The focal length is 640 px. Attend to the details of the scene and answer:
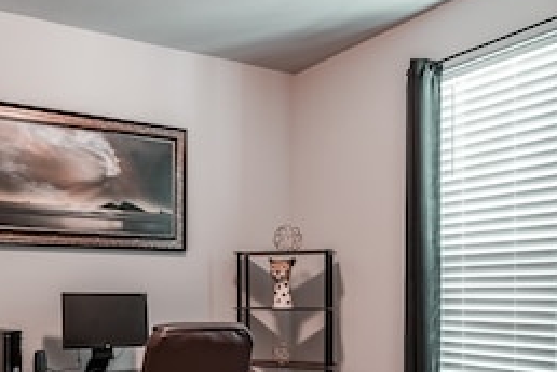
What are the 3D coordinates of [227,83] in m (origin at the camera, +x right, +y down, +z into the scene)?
(-0.35, -0.64, 4.19)

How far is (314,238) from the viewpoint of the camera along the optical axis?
13.7 feet

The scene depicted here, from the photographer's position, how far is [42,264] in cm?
325

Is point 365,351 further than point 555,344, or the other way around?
point 365,351

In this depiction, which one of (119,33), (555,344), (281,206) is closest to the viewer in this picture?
(555,344)

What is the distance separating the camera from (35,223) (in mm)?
3227

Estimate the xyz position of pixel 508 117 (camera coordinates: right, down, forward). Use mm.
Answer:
(1021, -293, 3312)

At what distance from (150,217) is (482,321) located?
1.82m

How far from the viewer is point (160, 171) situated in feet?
12.3

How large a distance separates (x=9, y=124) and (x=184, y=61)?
1213 millimetres

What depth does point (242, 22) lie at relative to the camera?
11.9 feet

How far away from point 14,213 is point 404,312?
2123mm

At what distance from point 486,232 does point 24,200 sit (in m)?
2.30

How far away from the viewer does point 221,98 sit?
414cm

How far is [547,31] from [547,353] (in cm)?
139

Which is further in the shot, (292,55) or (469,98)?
(292,55)

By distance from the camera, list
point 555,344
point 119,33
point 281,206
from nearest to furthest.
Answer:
1. point 555,344
2. point 119,33
3. point 281,206

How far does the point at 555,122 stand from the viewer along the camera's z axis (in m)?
3.12

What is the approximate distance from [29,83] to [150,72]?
0.77 m

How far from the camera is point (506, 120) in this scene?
3.32m

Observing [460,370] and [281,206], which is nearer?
[460,370]

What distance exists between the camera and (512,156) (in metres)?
3.26

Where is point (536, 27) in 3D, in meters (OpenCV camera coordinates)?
(1.08, -0.67, 3.19)
